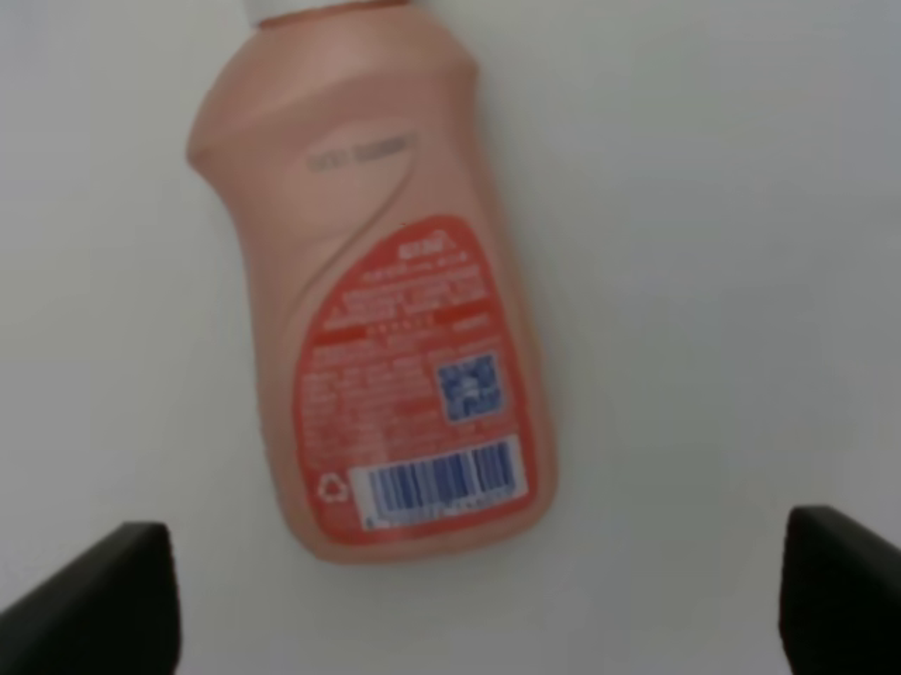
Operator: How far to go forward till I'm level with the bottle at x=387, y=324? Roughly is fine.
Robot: The bottle at x=387, y=324 is 4 cm ahead.
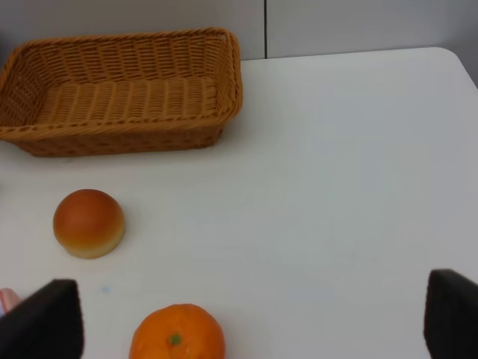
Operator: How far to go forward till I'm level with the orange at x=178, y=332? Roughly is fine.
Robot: The orange at x=178, y=332 is 16 cm ahead.
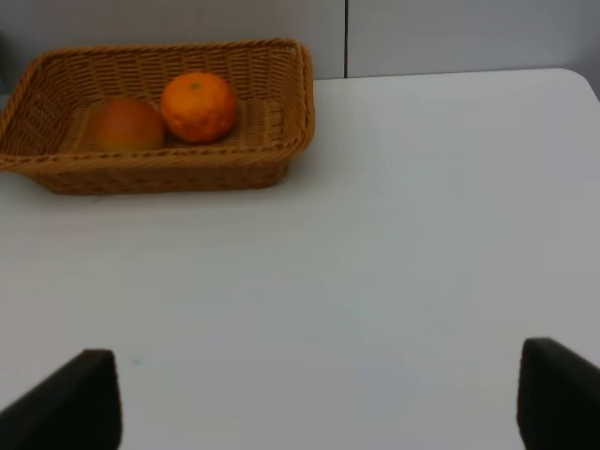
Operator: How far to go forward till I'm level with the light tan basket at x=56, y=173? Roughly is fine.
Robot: The light tan basket at x=56, y=173 is 37 cm ahead.
